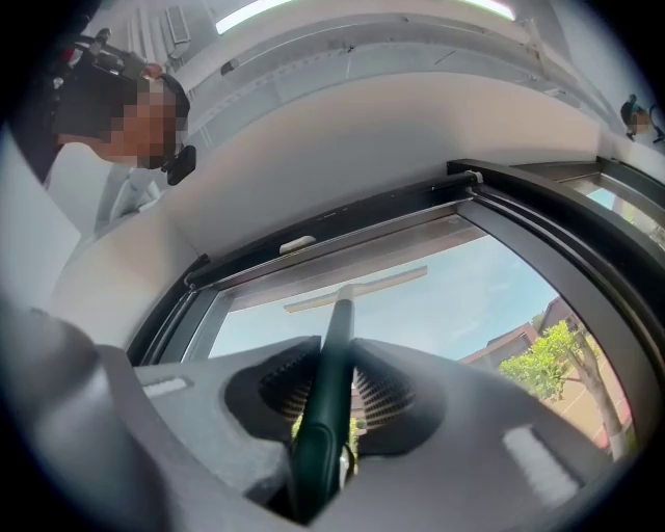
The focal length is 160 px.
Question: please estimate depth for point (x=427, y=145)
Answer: 30.8 centimeters

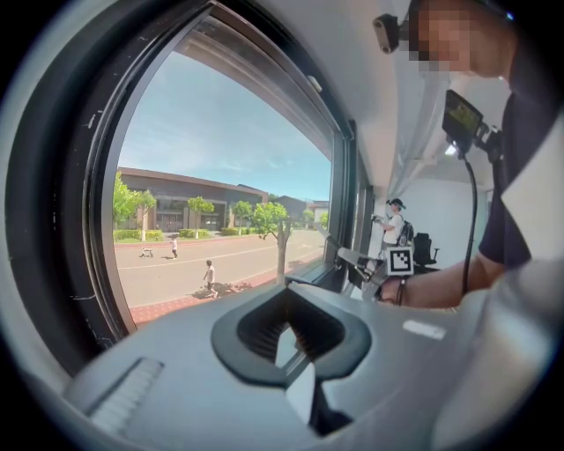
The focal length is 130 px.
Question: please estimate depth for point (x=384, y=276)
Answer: 25.1 centimeters

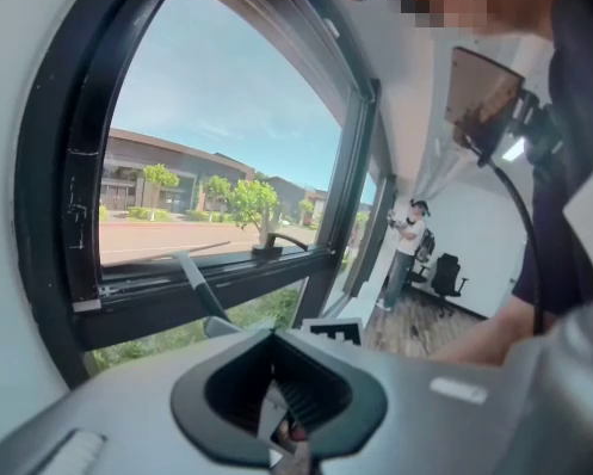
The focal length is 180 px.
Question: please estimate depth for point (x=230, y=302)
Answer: 35.7 centimeters

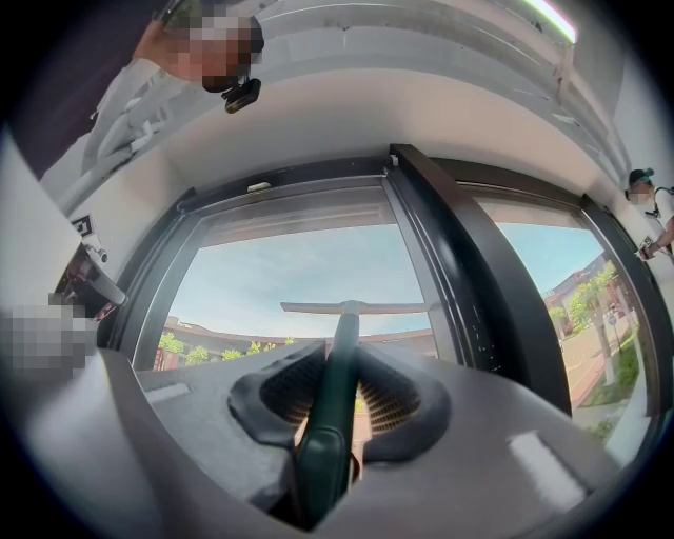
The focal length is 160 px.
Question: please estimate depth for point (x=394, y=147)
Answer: 41.6 centimeters

